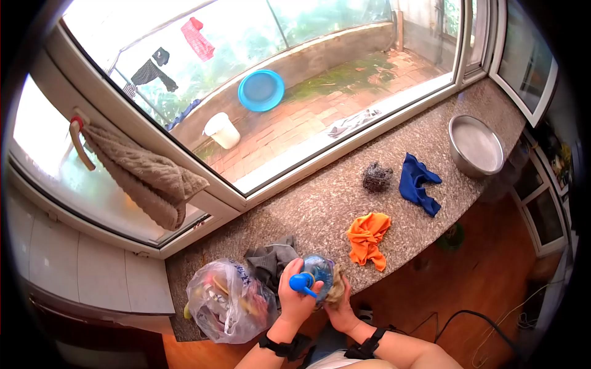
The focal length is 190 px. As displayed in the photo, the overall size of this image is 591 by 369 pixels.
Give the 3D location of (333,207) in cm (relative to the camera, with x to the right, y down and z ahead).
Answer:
(12.7, 6.7, 61.5)

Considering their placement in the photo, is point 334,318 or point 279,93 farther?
point 279,93

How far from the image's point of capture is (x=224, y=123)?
71.28 inches

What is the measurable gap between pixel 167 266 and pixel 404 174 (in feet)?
3.544

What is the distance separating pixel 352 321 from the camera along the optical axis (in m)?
0.331

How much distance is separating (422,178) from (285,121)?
1.698 meters

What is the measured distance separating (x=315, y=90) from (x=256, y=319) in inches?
90.00

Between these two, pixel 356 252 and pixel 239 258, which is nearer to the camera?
pixel 356 252

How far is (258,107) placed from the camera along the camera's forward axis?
2.088 metres

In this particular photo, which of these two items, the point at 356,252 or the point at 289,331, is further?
the point at 356,252

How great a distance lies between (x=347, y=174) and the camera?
0.651m

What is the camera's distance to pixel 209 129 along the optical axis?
1770 millimetres

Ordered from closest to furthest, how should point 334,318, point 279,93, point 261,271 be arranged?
1. point 334,318
2. point 261,271
3. point 279,93

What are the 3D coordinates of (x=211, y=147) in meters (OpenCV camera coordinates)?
(-1.085, -0.510, 2.234)

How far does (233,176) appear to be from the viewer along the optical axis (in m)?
1.861

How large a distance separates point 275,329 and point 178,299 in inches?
23.57

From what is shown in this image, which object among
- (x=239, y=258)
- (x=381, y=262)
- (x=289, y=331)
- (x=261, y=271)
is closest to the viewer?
(x=289, y=331)

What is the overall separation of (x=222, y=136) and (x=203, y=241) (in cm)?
146.4

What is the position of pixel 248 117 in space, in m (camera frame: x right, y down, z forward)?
(-0.571, -0.857, 2.163)

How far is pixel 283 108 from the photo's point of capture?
207.2 centimetres

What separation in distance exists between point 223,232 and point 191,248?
0.196 m

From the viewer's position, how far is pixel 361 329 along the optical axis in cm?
31.6

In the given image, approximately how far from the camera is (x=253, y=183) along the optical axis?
696mm
